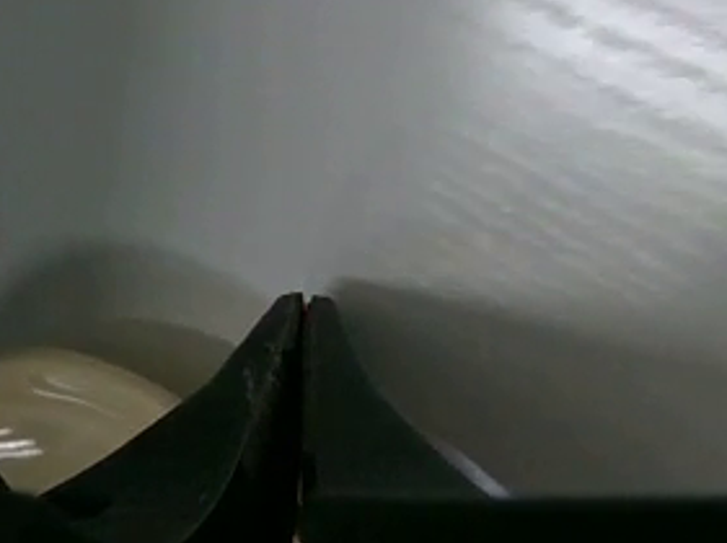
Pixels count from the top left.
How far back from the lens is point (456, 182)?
Around 0.130 m
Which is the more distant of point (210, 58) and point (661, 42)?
Point (210, 58)
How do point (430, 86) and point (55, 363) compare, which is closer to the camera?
Point (430, 86)
